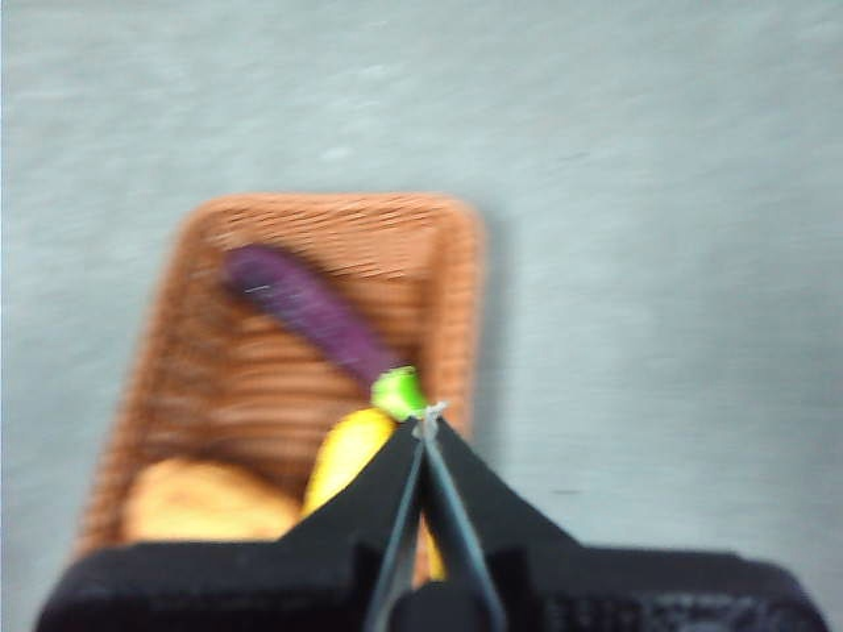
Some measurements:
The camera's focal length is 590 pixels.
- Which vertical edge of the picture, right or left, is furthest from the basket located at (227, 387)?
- Right
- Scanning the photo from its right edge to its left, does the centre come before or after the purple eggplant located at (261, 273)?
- Before
